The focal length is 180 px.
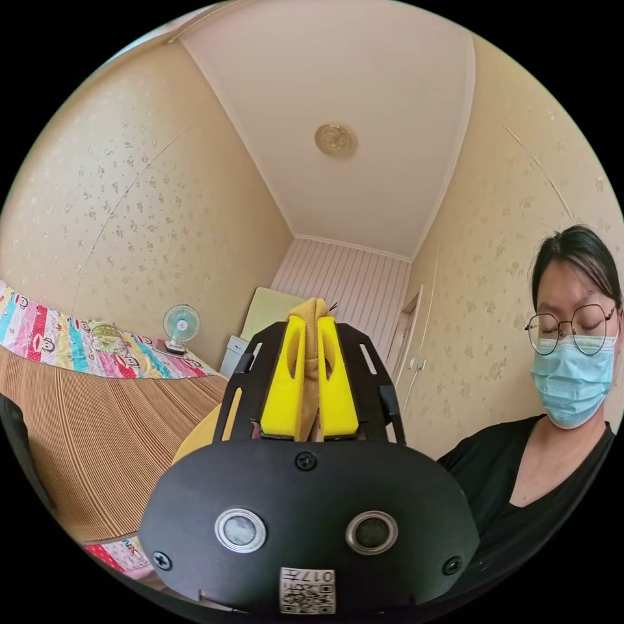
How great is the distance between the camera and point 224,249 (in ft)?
6.970

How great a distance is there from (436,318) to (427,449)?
36.30 inches

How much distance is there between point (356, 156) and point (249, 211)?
5.257 feet

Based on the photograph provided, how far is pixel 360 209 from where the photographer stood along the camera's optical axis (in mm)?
2369

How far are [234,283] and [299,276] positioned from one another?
3.954ft

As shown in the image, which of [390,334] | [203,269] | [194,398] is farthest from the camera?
[390,334]

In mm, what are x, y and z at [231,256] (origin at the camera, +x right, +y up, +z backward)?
(-1141, 837, -2284)

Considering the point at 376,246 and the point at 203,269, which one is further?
the point at 376,246

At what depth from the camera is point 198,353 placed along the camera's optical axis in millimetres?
2181

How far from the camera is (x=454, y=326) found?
89.0 cm

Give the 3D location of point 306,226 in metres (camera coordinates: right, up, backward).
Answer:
(-0.161, 1.710, -3.202)

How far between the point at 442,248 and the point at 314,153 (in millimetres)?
1800

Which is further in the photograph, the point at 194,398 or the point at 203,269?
the point at 203,269

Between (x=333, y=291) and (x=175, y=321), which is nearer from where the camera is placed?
(x=175, y=321)

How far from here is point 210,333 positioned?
2.311 m

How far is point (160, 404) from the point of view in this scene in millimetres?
708

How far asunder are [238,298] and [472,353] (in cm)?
282.3

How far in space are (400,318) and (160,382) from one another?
3.010 m

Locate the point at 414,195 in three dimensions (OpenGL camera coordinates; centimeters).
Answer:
(121.1, 148.8, -174.4)

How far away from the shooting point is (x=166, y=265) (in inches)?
57.28

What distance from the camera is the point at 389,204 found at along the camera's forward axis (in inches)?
81.05

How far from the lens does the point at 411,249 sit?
2708 mm

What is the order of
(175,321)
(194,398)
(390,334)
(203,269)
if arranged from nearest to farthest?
(194,398) → (175,321) → (203,269) → (390,334)
